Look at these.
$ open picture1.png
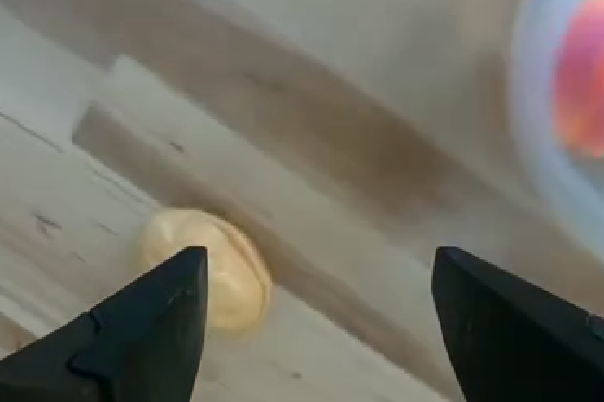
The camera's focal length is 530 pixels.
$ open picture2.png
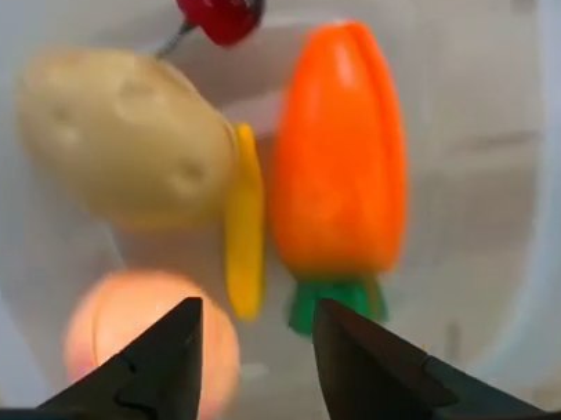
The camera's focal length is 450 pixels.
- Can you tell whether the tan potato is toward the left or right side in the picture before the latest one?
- left
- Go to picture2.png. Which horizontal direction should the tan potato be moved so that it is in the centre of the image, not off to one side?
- right
